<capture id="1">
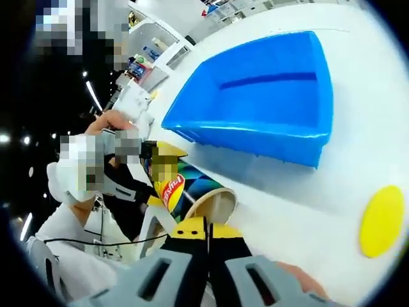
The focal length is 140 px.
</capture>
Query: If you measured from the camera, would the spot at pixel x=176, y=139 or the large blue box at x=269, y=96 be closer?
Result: the large blue box at x=269, y=96
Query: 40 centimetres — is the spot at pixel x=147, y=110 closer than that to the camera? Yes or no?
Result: no
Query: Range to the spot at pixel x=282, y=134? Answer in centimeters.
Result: 7.2 centimetres
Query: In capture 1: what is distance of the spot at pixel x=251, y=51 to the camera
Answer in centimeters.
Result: 16.1 centimetres
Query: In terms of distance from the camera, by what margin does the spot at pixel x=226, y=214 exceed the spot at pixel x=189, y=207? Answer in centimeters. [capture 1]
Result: 4.1 centimetres
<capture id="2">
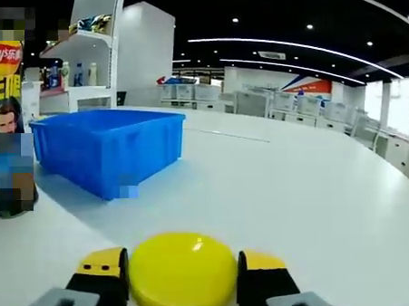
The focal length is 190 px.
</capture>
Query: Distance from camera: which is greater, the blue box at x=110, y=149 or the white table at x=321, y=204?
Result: the white table
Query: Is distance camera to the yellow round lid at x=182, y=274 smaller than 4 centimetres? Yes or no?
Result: no
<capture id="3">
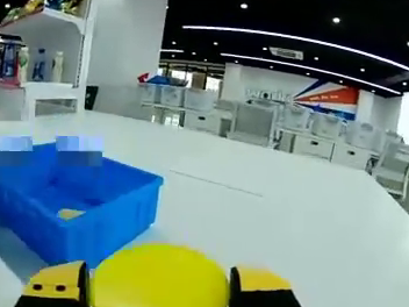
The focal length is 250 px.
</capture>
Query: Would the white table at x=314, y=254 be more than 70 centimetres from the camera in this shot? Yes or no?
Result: no
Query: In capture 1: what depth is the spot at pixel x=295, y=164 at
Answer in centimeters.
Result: 12.3 centimetres
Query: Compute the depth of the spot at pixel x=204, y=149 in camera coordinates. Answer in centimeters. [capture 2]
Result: 38.0 centimetres
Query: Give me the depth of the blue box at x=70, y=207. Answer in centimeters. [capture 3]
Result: 31.6 centimetres
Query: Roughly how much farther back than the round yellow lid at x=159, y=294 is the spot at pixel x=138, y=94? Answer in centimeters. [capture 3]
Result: 277.3 centimetres
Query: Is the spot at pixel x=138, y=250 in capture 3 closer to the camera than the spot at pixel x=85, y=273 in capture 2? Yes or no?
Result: no
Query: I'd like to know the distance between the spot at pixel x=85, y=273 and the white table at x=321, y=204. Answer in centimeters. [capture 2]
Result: 24.1 centimetres
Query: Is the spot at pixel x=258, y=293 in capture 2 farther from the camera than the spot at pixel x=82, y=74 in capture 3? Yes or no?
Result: no
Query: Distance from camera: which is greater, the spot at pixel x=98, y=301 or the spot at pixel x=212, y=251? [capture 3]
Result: the spot at pixel x=212, y=251
